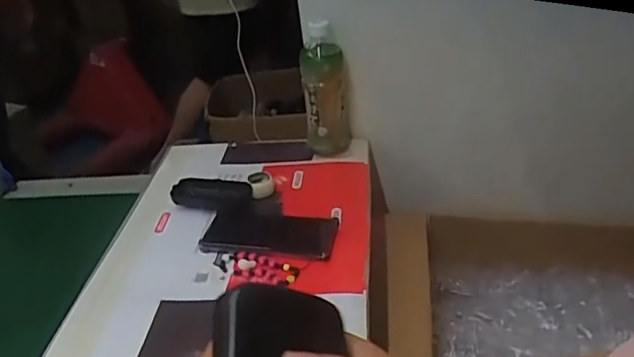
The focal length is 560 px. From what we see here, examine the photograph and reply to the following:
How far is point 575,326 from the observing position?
0.844 metres

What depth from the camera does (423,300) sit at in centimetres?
103.3

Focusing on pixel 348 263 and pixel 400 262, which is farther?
pixel 400 262

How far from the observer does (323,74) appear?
0.793 metres

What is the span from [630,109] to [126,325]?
773 millimetres

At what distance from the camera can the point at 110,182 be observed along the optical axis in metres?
0.963

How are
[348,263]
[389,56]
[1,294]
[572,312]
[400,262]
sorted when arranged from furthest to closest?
[400,262] > [572,312] > [1,294] > [348,263] > [389,56]

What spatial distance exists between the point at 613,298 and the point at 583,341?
98 mm

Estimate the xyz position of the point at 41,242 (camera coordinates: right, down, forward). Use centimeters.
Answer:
(-41.8, 9.7, 84.6)

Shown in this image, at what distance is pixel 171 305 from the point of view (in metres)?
0.617

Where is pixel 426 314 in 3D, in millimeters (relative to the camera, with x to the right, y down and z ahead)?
(206, 258, 1053)

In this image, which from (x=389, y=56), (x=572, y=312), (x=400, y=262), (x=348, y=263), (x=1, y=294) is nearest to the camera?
(x=389, y=56)

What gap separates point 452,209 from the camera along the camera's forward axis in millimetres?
995

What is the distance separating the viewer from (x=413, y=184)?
930 millimetres

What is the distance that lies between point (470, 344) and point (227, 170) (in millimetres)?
447

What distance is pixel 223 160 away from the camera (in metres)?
0.882

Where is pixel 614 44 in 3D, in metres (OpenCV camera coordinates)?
(0.380, -0.171, 0.712)

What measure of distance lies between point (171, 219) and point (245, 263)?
149 mm

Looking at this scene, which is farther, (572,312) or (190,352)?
(572,312)

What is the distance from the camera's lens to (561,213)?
103.3 cm

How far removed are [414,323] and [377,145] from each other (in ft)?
1.273

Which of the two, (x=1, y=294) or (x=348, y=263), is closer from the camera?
(x=348, y=263)

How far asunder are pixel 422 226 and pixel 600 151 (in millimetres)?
312
